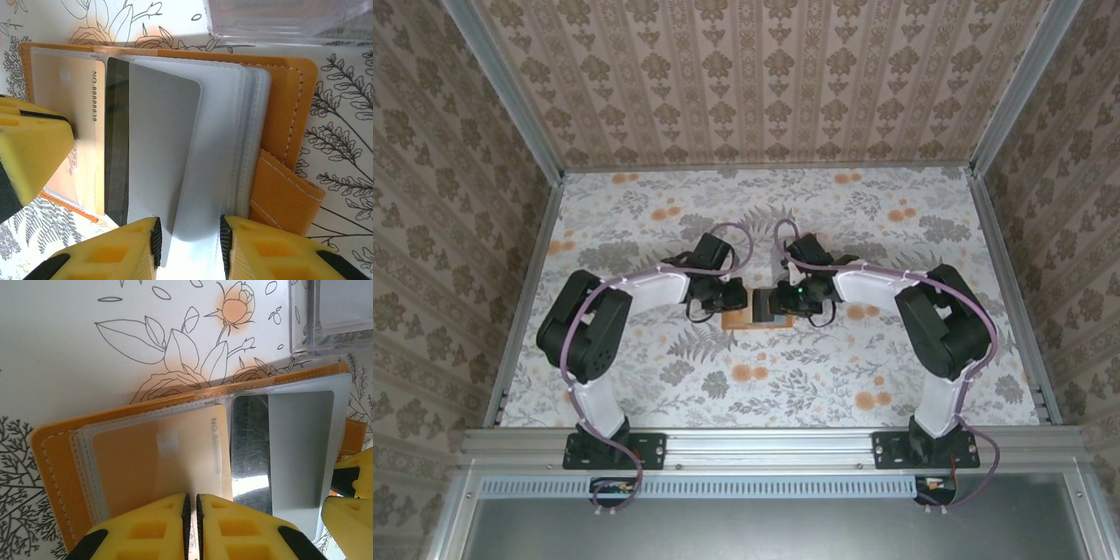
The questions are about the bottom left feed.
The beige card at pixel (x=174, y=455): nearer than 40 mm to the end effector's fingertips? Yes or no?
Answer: yes
